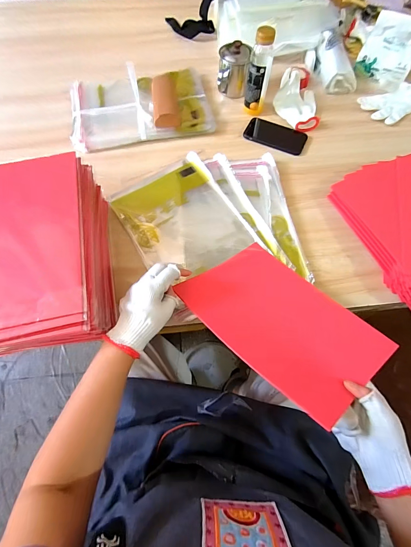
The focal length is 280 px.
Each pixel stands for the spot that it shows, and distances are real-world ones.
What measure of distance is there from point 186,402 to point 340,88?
0.863m

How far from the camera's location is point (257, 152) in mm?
660

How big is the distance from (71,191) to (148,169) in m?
0.249

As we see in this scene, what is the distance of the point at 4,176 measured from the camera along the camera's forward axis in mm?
453

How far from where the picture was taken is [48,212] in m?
0.439

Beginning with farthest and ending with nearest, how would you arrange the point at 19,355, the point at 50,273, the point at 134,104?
the point at 19,355 → the point at 134,104 → the point at 50,273

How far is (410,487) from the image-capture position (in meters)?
0.322

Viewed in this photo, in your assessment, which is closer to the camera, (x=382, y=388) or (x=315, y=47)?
(x=315, y=47)

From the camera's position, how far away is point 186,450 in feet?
1.559

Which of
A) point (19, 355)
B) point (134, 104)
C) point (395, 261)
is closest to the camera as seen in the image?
point (395, 261)

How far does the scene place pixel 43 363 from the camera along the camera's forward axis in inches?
48.12

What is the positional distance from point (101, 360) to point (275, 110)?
0.723 m

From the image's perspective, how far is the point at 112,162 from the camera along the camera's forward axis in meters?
0.649

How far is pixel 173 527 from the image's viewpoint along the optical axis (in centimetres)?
25.5

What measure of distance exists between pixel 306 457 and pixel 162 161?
0.663 metres

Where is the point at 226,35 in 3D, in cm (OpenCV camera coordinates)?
(5.8, -65.4, 77.0)

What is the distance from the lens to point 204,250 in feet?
1.866

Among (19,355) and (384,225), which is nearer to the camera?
(384,225)

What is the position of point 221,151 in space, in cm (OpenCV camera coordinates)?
(3.9, -29.1, 66.6)

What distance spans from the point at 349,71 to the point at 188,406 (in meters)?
0.886

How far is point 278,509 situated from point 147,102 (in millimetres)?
844

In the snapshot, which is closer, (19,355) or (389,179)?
(389,179)

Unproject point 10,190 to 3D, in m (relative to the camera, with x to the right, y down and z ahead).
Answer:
(-0.312, -0.134, 0.450)
